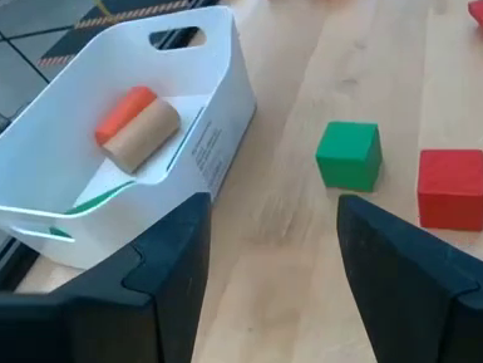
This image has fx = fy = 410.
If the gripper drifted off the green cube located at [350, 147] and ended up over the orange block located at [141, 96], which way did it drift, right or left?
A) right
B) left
B
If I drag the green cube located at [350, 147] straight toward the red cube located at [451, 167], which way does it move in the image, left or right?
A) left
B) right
B
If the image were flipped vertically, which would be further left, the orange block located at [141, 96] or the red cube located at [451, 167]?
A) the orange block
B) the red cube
A
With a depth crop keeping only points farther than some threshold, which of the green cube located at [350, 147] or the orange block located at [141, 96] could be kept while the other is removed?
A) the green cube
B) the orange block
B
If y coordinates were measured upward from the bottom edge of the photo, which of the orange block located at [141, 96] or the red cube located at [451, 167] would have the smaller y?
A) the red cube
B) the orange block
A
